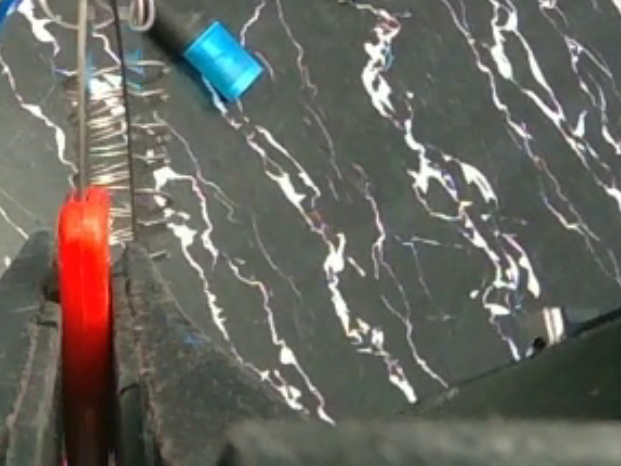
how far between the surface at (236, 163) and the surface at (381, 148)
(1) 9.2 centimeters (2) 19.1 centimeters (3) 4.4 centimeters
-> 1
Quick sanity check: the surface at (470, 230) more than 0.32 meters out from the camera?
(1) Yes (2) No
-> 1
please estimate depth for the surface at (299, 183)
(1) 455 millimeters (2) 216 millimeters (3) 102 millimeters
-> 1
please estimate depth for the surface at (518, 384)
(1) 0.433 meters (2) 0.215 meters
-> 2
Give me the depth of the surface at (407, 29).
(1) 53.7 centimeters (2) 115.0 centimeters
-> 1
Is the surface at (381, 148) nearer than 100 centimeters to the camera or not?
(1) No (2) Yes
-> 2
